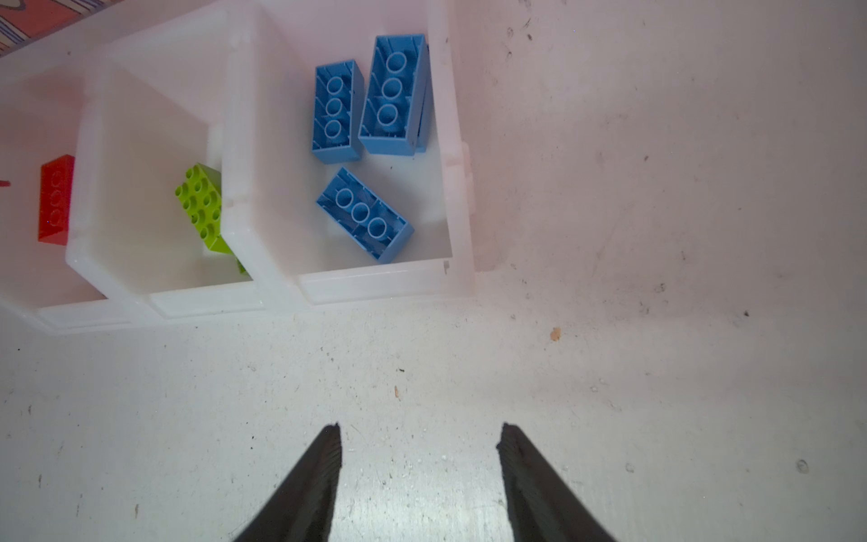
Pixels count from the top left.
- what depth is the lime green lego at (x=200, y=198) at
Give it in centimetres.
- approximately 22.7 centimetres
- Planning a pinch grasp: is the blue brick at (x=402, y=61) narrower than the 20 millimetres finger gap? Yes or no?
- no
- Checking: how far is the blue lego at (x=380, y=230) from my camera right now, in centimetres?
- approximately 20.7 centimetres
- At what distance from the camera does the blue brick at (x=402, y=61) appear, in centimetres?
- approximately 18.9 centimetres
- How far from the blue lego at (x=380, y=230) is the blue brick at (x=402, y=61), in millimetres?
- approximately 100 millimetres
